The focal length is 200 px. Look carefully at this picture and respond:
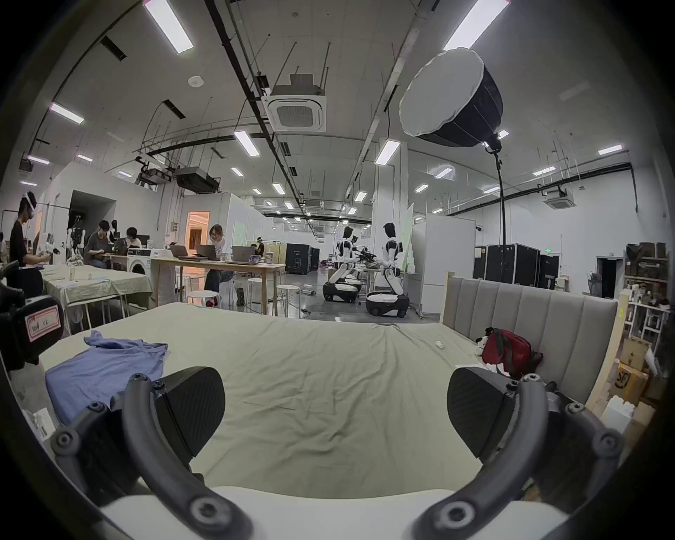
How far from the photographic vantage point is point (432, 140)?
3.512ft

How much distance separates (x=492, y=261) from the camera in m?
3.580

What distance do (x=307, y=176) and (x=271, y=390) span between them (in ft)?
30.867

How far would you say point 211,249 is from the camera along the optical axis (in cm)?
218.9

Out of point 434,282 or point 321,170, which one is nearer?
point 434,282

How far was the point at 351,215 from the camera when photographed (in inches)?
343.12

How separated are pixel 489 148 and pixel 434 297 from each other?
251.9 cm

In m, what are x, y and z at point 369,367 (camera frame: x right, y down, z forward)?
(0.122, 0.372, 0.700)

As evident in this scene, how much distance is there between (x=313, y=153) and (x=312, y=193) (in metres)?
2.104

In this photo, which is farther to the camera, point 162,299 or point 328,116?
point 328,116

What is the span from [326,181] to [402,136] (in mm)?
4159

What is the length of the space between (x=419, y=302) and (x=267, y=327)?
9.416 ft

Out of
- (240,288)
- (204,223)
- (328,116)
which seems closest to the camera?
(240,288)

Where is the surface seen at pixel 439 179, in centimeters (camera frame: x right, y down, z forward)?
(420.4, -374.9, 701.0)

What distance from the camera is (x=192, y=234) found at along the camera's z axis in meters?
6.691

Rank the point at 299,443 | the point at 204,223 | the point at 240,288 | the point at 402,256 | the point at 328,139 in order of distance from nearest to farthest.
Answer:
the point at 299,443 < the point at 240,288 < the point at 402,256 < the point at 328,139 < the point at 204,223

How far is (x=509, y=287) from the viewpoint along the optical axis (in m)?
0.729

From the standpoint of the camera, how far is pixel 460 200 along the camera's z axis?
25.554 feet

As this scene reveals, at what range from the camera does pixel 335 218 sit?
335.65 inches

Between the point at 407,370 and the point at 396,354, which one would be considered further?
the point at 396,354

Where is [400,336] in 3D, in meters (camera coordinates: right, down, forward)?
(0.350, 0.371, 1.042)

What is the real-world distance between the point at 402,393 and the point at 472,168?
8920 mm

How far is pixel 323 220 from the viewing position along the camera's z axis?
8.545 meters
